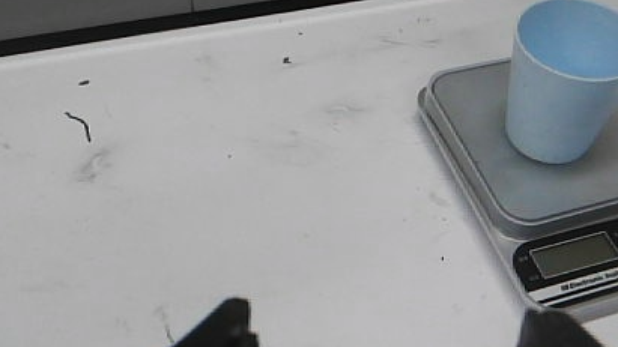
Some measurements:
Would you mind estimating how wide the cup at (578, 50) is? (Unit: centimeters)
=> 6.7cm
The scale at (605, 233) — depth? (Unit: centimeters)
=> 46.1cm
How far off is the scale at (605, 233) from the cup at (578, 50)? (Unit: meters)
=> 0.116m
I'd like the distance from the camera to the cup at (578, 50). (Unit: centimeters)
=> 46.0cm
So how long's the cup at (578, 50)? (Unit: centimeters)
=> 10.1cm
